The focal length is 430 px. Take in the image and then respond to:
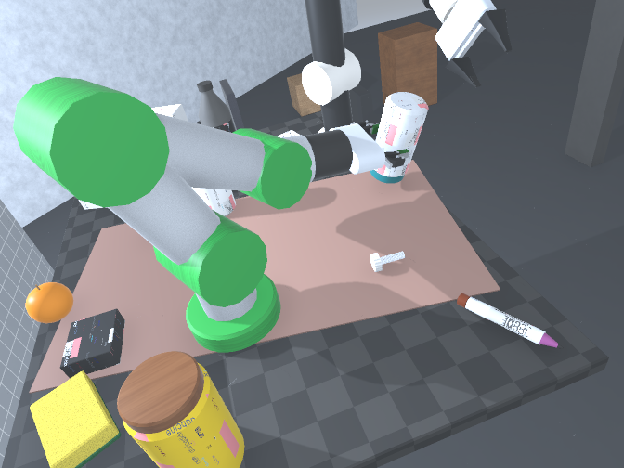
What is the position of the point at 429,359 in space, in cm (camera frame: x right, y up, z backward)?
(14.5, -15.5, -53.0)

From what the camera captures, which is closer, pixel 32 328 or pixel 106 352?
pixel 106 352

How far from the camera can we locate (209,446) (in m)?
0.410

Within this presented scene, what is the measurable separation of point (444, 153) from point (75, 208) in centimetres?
209.8

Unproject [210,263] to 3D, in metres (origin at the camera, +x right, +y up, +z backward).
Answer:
(-0.117, -0.034, -0.499)

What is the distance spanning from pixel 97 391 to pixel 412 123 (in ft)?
2.003

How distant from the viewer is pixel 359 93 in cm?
271.9

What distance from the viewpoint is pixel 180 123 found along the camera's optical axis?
0.478m

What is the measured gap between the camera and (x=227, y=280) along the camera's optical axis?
0.527 m

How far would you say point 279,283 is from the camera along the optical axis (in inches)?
26.76

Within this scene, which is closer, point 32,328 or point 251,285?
point 251,285

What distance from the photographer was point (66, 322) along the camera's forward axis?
697mm

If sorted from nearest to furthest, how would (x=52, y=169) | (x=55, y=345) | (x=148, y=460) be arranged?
(x=52, y=169)
(x=148, y=460)
(x=55, y=345)

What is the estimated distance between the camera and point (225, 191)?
829mm

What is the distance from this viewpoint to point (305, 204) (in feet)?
2.753

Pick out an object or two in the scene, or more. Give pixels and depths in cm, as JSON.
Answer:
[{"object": "sponge", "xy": [73, 422], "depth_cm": 51.3}, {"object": "box", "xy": [94, 344], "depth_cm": 60.7}, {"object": "jar", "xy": [179, 414], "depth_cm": 37.2}]

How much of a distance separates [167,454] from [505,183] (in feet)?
7.244

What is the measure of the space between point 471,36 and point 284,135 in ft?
1.598
